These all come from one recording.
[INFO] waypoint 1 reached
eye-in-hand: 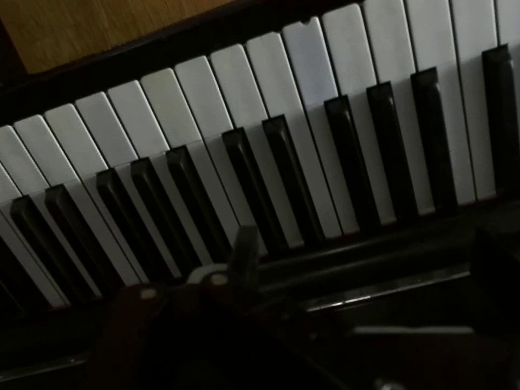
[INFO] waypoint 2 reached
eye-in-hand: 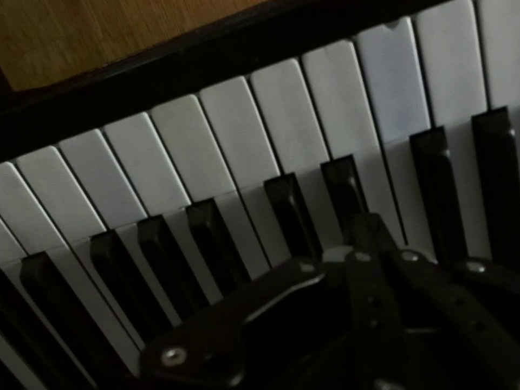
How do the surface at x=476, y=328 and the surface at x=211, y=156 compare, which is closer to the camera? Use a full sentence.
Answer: Comparing how far the surface at x=476, y=328 and the surface at x=211, y=156 are from the camera, the nearer is the surface at x=476, y=328.
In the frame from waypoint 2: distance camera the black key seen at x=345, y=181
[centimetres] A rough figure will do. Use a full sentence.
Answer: The black key seen at x=345, y=181 has a depth from the camera of 17 centimeters.
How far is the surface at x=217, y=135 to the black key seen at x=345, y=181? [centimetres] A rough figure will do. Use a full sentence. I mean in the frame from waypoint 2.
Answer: A string stretched from the surface at x=217, y=135 to the black key seen at x=345, y=181 would measure 6 centimeters.
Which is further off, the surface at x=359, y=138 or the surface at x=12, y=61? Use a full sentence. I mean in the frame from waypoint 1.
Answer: Of the two, the surface at x=359, y=138 and the surface at x=12, y=61, the farther is the surface at x=12, y=61.
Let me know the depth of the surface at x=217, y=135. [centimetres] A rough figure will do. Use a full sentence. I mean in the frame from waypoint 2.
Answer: Measured from the camera, the surface at x=217, y=135 is 18 centimeters away.
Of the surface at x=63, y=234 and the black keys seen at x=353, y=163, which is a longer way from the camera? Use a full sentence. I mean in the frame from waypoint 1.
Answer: Between the surface at x=63, y=234 and the black keys seen at x=353, y=163, the more distant from the lens is the surface at x=63, y=234.
